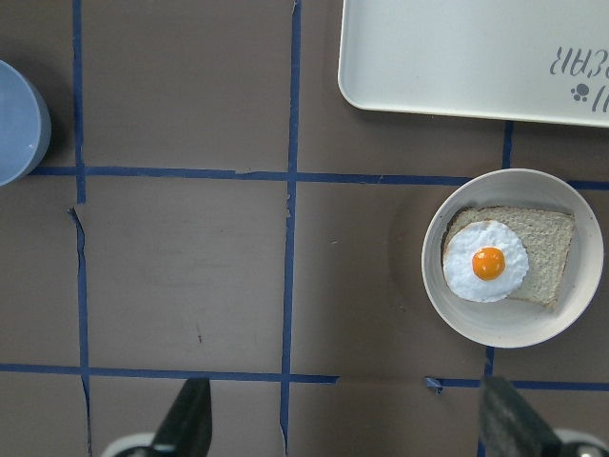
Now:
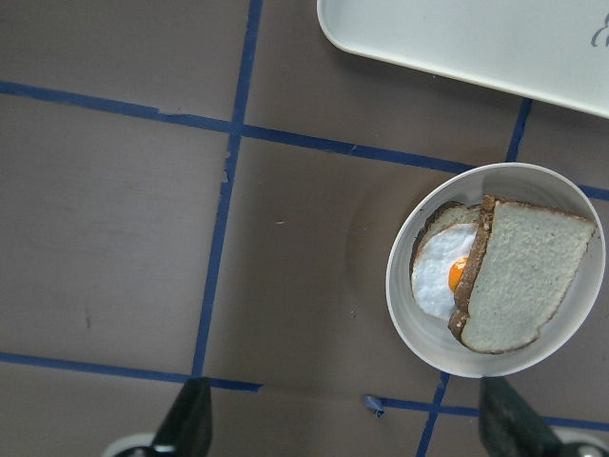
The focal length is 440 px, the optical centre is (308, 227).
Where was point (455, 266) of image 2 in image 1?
[476, 256]
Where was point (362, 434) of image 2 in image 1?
[427, 413]
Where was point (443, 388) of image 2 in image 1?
[491, 364]
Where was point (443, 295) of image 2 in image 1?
[472, 281]
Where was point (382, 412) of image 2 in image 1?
[441, 389]
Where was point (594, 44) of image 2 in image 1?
[552, 72]
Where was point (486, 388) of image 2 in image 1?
on the gripper
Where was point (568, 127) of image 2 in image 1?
[547, 135]
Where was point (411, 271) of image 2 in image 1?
[442, 265]
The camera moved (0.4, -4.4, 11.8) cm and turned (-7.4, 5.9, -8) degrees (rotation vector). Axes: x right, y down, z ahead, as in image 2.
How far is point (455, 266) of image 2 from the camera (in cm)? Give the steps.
Same point in image 1: (476, 256)
Lens distortion: small
With the camera's turn undone = (476, 256) rotated by (7.4, -5.9, 8) degrees = (424, 218)
Parallax in y = 218 - 266 = -48 px
Pixels from centre = 218 - 227 = -9 px
Depth = (focal length × move down - pixels from centre × move ahead) / parallax = (440 × (-4.4) - (-9) × 11.8) / (-48) = (-1936 - (-106.2)) / (-48) = -1829.8 / (-48) = 38.1 cm
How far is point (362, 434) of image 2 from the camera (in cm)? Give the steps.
Same point in image 1: (427, 413)
Lens distortion: small
With the camera's turn undone = (427, 413) rotated by (7.4, -5.9, 8) degrees = (354, 357)
Parallax in y = 357 - 434 = -77 px
Pixels from centre = 357 - 227 = 130 px
Depth = (focal length × move down - pixels from centre × move ahead) / parallax = (440 × (-4.4) - 130 × 11.8) / (-77) = (-1936 - 1534) / (-77) = -3470 / (-77) = 45.1 cm
